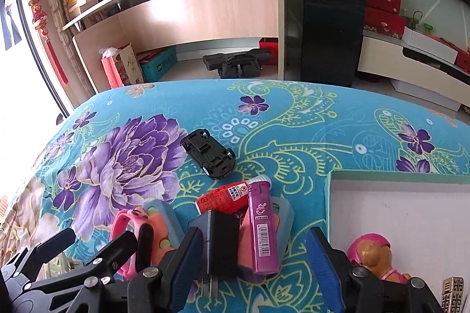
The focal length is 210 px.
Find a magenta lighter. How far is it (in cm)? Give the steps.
Location: (264, 239)
Edge pixels: (250, 227), (273, 225)
Size in the image = √((273 − 250)² + (227 − 225)²) = 23 px
True size ≈ 1.8 cm
Depth = focal length × true size / size in the image = 210 × 1.8 / 23 = 16.4 cm
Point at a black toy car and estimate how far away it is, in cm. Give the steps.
Location: (216, 160)
Edge pixels: (197, 163), (220, 143)
Size in the image = √((220 − 197)² + (163 − 143)²) = 30 px
True size ≈ 3.3 cm
Depth = focal length × true size / size in the image = 210 × 3.3 / 30 = 23.1 cm
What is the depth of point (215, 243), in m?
0.145
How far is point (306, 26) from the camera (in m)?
0.870
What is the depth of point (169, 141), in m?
0.266
